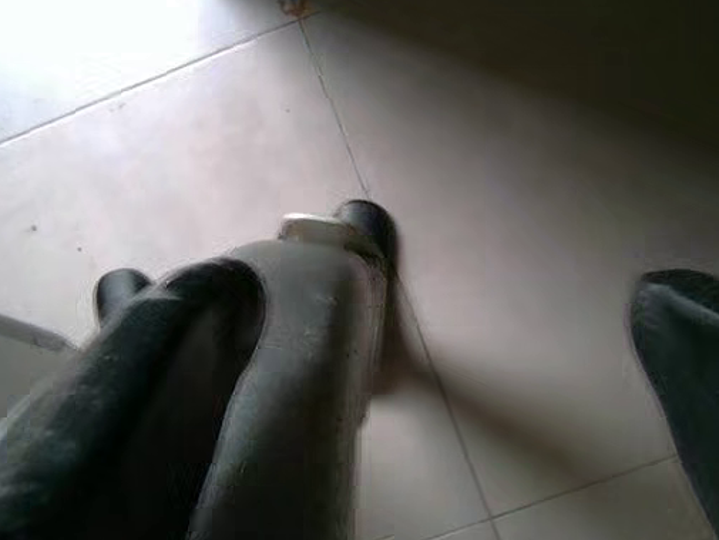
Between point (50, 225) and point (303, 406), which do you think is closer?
point (303, 406)

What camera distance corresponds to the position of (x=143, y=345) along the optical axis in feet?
0.224

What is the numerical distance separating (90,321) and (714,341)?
679 millimetres

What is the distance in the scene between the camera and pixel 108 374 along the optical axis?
0.064 metres

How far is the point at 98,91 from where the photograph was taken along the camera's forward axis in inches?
24.38

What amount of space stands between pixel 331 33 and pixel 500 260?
0.298 m

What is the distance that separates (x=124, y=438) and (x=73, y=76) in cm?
66.3

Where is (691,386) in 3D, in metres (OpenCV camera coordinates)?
(0.048, 0.017, 0.080)

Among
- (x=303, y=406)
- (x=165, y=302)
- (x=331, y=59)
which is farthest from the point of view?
(x=331, y=59)

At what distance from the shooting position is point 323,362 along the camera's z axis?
132mm

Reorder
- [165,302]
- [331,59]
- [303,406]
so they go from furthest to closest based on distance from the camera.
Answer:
[331,59] → [303,406] → [165,302]

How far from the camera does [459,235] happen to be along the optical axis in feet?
2.001

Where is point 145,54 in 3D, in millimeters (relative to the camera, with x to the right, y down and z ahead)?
(-224, -227, 609)

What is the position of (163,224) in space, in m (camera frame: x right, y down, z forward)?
(-0.212, -0.050, 0.635)

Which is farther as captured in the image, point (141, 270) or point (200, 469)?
point (141, 270)

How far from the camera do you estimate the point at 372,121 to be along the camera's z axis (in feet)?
1.967

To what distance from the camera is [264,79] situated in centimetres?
60.3

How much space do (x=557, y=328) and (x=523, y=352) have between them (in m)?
0.046

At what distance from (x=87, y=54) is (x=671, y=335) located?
2.199 feet

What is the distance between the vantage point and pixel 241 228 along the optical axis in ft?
2.064

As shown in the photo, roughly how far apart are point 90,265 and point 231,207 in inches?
6.74

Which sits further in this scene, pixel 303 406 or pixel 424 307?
pixel 424 307

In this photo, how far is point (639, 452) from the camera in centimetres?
63.2
